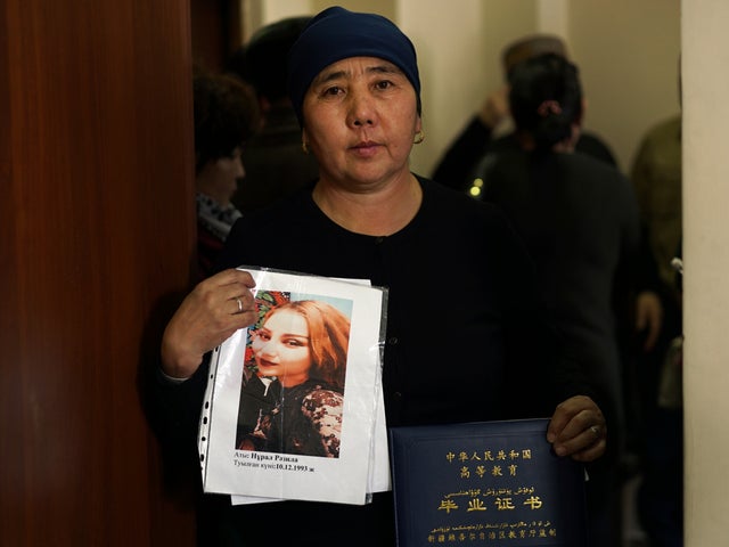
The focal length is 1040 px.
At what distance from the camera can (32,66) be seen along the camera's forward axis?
4.24ft

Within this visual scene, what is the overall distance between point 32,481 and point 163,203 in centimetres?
54

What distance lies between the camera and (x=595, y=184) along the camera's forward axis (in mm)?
3304

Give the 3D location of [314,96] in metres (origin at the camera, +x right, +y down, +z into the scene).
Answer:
(-0.08, -0.28, 1.62)

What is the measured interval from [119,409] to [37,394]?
0.79ft

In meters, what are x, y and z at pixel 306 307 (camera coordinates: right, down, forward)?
(-0.08, 0.05, 1.53)

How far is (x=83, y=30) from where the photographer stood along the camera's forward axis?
1.44 meters

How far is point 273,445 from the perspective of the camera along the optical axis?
5.03ft

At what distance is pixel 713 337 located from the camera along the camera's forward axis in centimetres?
129

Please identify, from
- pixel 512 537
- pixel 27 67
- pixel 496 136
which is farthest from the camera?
pixel 496 136

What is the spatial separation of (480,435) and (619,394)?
1992mm

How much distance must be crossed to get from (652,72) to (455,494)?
175 inches

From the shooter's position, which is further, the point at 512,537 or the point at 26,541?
the point at 512,537

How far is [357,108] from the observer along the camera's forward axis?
1.58m

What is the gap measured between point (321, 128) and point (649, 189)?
3.09m

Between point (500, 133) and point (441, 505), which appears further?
point (500, 133)

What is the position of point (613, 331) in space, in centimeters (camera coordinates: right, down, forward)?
(81, 19, 338)

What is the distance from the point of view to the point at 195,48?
4.86 m

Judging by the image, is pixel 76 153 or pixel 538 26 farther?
pixel 538 26

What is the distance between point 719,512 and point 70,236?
35.6 inches

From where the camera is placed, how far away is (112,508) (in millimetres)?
1519

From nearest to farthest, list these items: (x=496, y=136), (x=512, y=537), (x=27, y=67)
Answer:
1. (x=27, y=67)
2. (x=512, y=537)
3. (x=496, y=136)

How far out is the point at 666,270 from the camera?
403 cm
